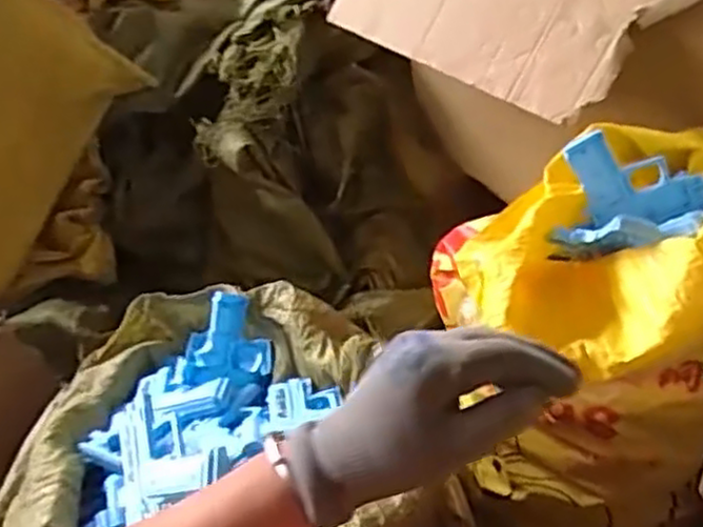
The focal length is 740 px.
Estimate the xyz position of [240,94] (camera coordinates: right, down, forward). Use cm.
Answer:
(-17.0, -26.7, 116.7)

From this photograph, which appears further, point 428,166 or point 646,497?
point 428,166

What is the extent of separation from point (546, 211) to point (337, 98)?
566 millimetres

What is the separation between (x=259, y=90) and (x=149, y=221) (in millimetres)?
281

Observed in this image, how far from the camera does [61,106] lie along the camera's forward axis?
3.957 ft

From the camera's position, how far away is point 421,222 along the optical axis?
127.3 centimetres

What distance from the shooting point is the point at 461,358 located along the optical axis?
37.0 cm

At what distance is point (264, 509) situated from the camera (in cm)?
37.7

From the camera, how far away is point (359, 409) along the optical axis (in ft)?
1.25

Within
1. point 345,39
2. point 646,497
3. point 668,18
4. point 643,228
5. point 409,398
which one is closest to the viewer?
point 409,398

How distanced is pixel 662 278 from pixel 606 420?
195 millimetres

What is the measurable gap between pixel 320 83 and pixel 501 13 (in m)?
0.41

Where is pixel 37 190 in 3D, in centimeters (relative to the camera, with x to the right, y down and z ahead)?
(-51.2, -12.2, 126.7)

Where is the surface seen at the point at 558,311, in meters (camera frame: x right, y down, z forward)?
(0.202, 0.046, 0.701)

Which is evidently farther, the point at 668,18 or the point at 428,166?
the point at 428,166

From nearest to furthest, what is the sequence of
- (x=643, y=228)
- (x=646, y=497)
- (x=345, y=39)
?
1. (x=643, y=228)
2. (x=646, y=497)
3. (x=345, y=39)

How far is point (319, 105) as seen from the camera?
1.19 metres

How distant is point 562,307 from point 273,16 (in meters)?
0.74

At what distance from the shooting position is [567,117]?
78.7 centimetres

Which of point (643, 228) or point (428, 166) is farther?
point (428, 166)

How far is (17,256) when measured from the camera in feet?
4.31

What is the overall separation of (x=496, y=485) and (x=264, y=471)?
602 millimetres

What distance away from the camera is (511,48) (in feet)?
2.77
